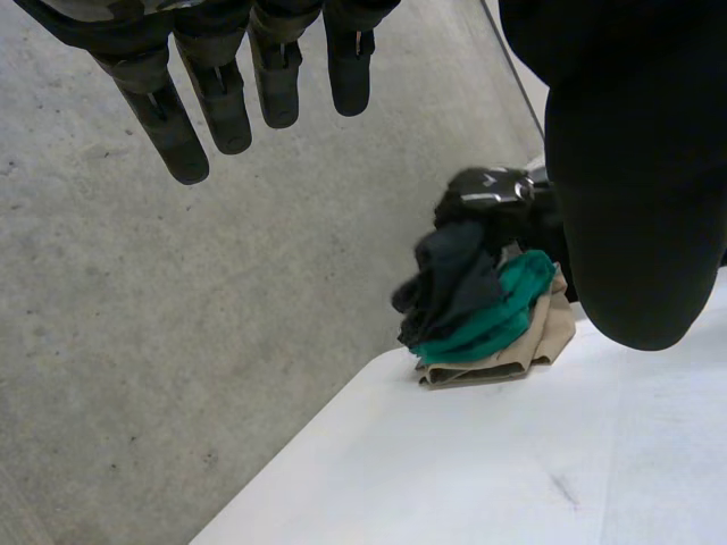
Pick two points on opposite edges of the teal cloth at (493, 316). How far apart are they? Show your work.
True size: about 21.7 cm
Endpoints: (443, 362), (553, 263)
Apparent size = sqrt((553 - 443)^2 + (362 - 263)^2) = 148 px
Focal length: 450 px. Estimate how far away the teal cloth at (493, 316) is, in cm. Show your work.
Distance from the camera = focal length * true size / apparent size = 450 * 21.7 / 148 = 66.0 cm
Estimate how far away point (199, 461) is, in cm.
66.9
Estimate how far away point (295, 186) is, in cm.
98.6
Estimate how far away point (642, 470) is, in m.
0.361
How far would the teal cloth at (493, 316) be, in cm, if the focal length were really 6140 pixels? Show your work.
Distance from the camera = focal length * true size / apparent size = 6140 * 21.7 / 148 = 900.3 cm
